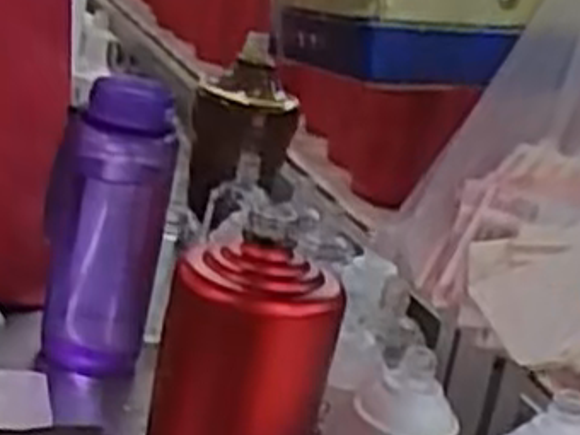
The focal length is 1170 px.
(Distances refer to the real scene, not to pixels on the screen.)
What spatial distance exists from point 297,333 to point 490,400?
8.63 inches

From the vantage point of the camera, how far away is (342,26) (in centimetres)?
56.0

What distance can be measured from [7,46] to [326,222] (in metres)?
0.257

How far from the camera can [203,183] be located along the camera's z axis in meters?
0.965

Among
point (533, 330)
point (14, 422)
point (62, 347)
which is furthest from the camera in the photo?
point (62, 347)

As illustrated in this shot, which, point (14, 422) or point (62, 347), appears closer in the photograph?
point (14, 422)

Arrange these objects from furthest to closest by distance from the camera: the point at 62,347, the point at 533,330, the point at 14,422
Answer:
the point at 62,347, the point at 14,422, the point at 533,330

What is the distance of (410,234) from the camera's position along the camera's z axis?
1.940ft

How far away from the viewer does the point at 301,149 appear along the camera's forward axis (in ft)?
4.236

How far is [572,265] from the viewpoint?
1.935ft

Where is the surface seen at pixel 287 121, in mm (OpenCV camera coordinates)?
(-3, -80, 980)

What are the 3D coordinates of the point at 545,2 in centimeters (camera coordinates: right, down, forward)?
(11.6, -9.9, 55.4)

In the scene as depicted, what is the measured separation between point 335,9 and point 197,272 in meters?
0.141

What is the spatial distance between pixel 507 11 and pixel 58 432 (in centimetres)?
35.4

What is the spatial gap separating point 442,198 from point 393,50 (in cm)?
7.7

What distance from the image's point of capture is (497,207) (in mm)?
584

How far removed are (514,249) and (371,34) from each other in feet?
0.414

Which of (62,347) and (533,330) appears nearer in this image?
(533,330)

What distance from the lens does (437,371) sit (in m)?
0.648

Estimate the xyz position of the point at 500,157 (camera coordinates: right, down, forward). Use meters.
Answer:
(0.102, -0.029, 0.582)

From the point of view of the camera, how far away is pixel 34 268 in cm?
80.6

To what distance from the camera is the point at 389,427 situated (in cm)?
62.8
